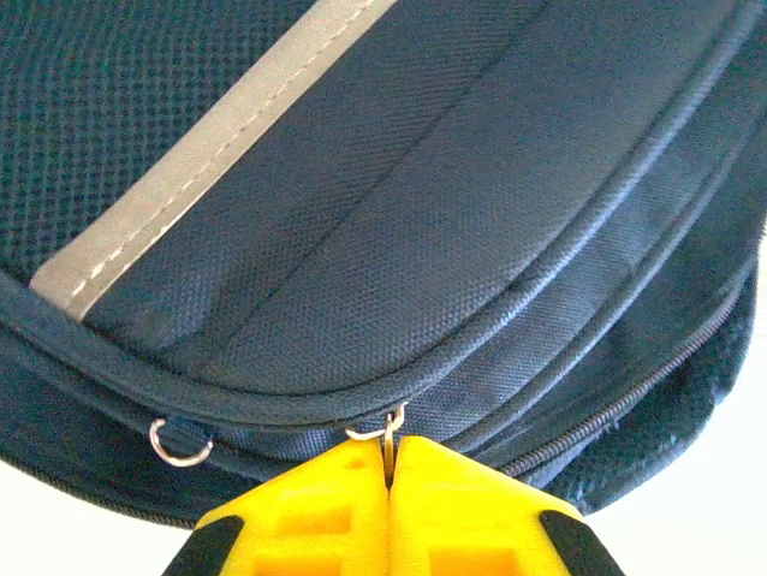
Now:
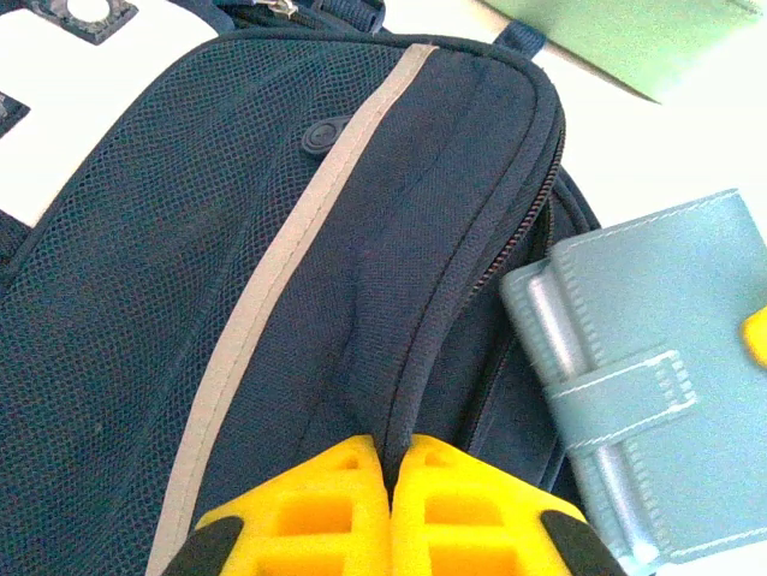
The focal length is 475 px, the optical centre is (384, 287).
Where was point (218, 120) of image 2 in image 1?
out of view
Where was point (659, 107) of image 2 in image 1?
out of view
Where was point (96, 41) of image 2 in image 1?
out of view
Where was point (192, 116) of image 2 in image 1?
out of view
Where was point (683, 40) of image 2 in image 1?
out of view
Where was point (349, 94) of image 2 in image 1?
out of view
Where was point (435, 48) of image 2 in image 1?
out of view
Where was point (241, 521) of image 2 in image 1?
on the gripper
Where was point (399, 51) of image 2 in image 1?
out of view
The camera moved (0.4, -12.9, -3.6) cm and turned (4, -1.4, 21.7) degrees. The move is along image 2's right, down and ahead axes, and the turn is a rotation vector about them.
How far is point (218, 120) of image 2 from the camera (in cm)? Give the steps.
Same point in image 1: out of view, so can't triangulate
Depth ~ 17.5 cm
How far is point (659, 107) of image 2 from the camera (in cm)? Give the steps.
Same point in image 1: out of view, so can't triangulate
Depth ~ 32.6 cm
